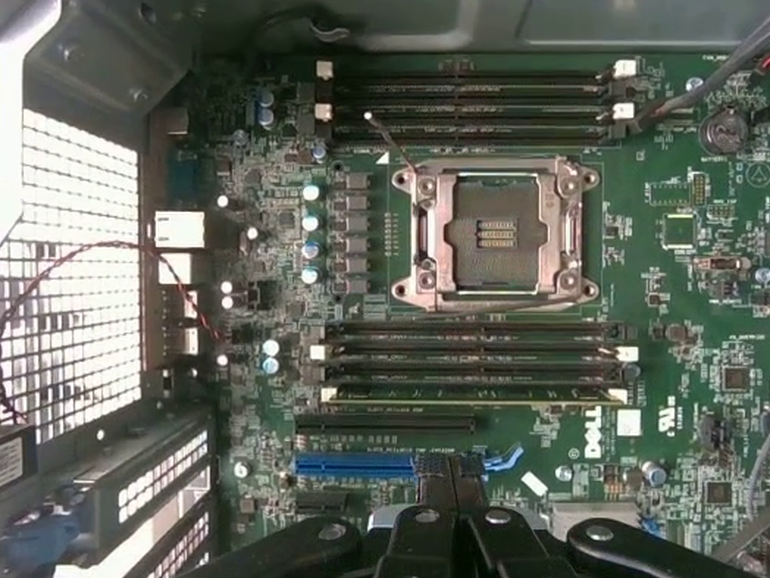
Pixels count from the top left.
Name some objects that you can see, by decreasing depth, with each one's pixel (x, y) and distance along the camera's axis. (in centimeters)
black PCIe slot: [437, 330], 29.4 cm
black PCIe slot: [441, 347], 29.3 cm
black PCIe slot: [387, 93], 29.2 cm
silver cylindrical capacitor: [654, 474], 29.1 cm
black PCIe slot: [495, 77], 29.0 cm
blue PCIe slot: [343, 465], 28.9 cm
black PCIe slot: [306, 424], 28.7 cm

